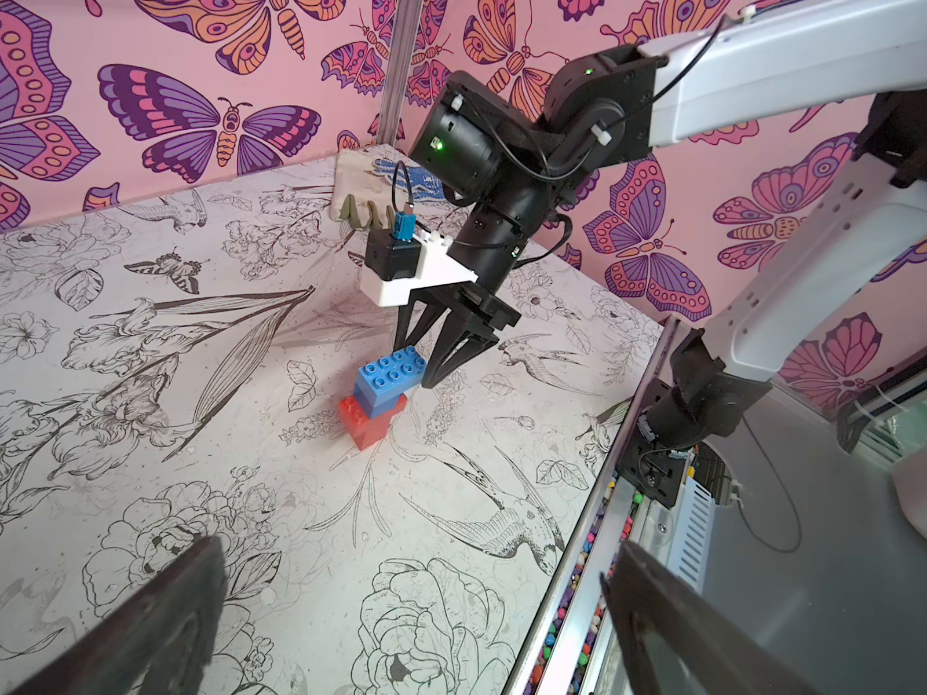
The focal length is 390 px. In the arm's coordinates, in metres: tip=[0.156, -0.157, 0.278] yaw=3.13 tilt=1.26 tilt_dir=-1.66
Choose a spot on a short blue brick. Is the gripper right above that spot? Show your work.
Short blue brick: at (388, 377)
Where the gripper would land: (331, 690)
Offset right in the picture ≈ 0.012 m
Offset up in the picture ≈ 0.197 m
Picture right, in the arm's axes = (cos(yaw), sin(yaw)) = (cos(3.13), sin(3.13)) = (-1.000, 0.012)
Picture up, in the arm's axes = (-sin(yaw), cos(yaw)) = (-0.012, -1.000)
Move = offset right × picture right + offset up × picture up = 0.012 × (-1.000, 0.012) + 0.197 × (-0.012, -1.000) = (-0.014, -0.197) m
Target = tip + move = (0.156, -0.157) + (-0.014, -0.197) = (0.142, -0.354) m
Length of the move = √((-0.014)² + (-0.197)²) = 0.197 m
Lined up (within 0.02 m)? 0.197 ≥ 0.02, so no
